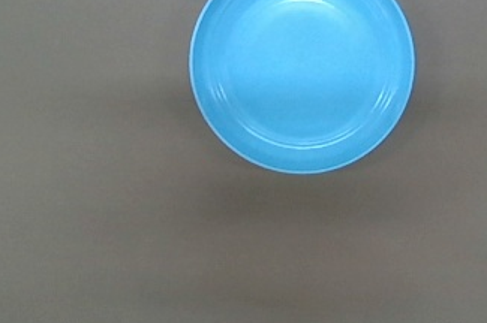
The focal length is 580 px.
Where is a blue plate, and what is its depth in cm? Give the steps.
Position in the image: (303, 51)
Edge pixels: (191, 62), (414, 62)
Apparent span = 414 − 191 = 223 px
Actual span ≈ 19.8 cm
Distance from the camera = focal length × actual span / apparent span = 580 × 19.8 / 223 = 51.5 cm
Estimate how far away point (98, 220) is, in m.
0.576
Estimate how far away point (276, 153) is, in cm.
54.0
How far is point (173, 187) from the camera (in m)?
0.566
